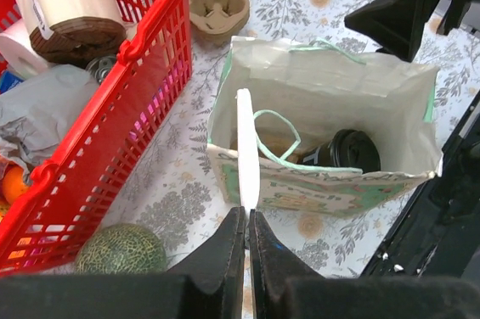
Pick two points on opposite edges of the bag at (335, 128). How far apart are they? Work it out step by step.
Real size ≈ 21.1 cm
Endpoints: (210, 116), (434, 139)
Size in the image = √((434 - 210)² + (139 - 116)²) = 225 px
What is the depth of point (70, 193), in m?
0.390
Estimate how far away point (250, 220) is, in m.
0.130
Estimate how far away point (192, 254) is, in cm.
9.2
